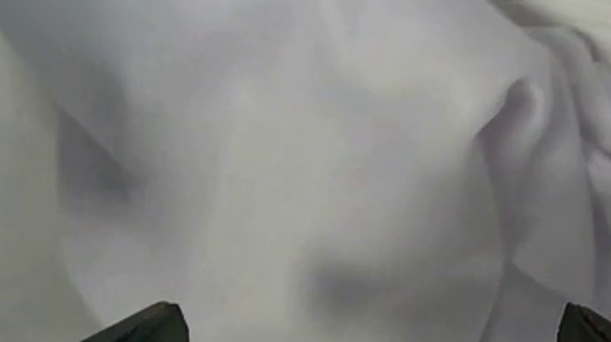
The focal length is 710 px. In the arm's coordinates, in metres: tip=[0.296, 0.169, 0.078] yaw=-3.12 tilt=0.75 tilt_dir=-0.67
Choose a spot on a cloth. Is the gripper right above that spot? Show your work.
Cloth: at (370, 177)
Where the gripper would land: (456, 262)
Gap right in the image ≈ -0.023 m
Gap up in the image ≈ 0.018 m
Image right, in the arm's axes = (cos(yaw), sin(yaw)) = (cos(-3.12), sin(-3.12)) = (-1.000, -0.022)
Image up, in the arm's axes = (-sin(yaw), cos(yaw)) = (0.022, -1.000)
Move = gap right × image right + gap up × image up = -0.023 × (-1.000, -0.022) + 0.018 × (0.022, -1.000) = (0.023, -0.017) m
New position = tip + move = (0.296, 0.169) + (0.023, -0.017) = (0.319, 0.152) m
Distance to move = √(0.023² + (-0.017)²) = 0.029 m
Lined up (within 0.02 m)? 0.029 ≥ 0.02, so no
